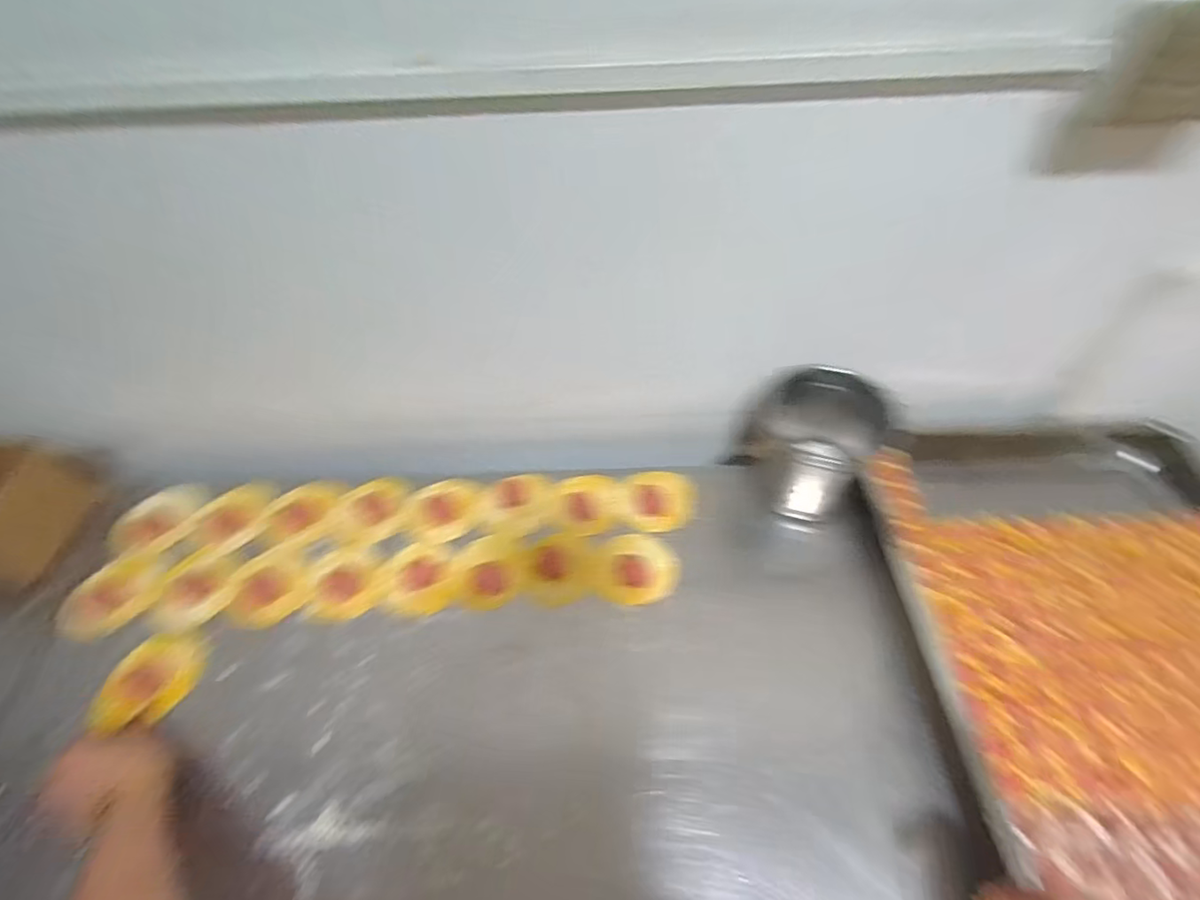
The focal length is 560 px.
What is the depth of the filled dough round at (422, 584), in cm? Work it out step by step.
Edge pixels: (418, 542), (418, 616)
True size ~ 8.1 cm
Size in the image = 616 - 542 = 74 px
Depth = focal length * true size / size in the image = 560 * 8.1 / 74 = 61.3 cm
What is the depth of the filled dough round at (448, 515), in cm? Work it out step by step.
Edge pixels: (408, 511), (479, 511)
True size ~ 8.3 cm
Size in the image = 479 - 408 = 71 px
Depth = focal length * true size / size in the image = 560 * 8.3 / 71 = 65.5 cm
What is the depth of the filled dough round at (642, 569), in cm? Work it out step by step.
Edge pixels: (595, 569), (680, 569)
True size ~ 9.2 cm
Size in the image = 680 - 595 = 85 px
Depth = focal length * true size / size in the image = 560 * 9.2 / 85 = 60.6 cm
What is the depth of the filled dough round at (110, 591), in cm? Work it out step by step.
Edge pixels: (58, 631), (163, 562)
True size ~ 13.5 cm
Size in the image = sqrt((163 - 58)**2 + (631 - 562)**2) = 126 px
Depth = focal length * true size / size in the image = 560 * 13.5 / 126 = 60.0 cm
